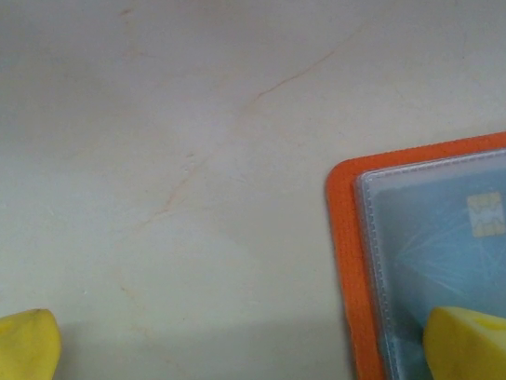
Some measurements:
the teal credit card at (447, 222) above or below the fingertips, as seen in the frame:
above
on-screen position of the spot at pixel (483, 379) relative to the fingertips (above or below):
below
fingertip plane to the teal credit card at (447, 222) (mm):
15
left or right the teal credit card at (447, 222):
right
